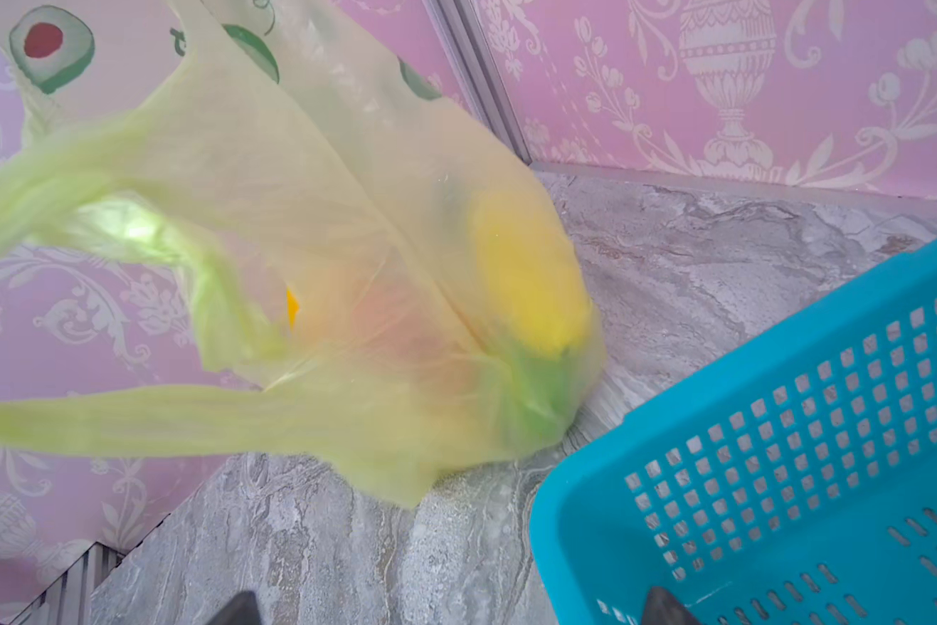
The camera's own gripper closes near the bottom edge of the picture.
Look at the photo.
Q1. Suppose you drive the end effector forward by 20 centimetres. Would you still come up short of the basket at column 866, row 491? (yes/no)
A1. No.

Q2. Relative to where the hand is now, is the basket left or right?
A2. Right.

Q3. gap between jaw tips and the plastic bag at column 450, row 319? Roughly is fine. Write numbers in words.
A3. Nineteen centimetres.

